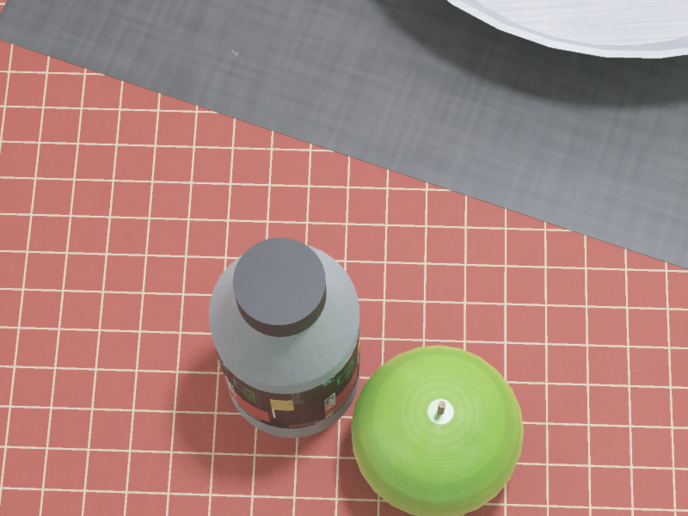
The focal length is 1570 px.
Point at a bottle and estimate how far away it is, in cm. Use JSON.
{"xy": [287, 337], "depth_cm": 51.5}
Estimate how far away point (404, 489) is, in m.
0.549
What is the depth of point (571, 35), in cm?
65.2
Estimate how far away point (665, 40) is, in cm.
65.1
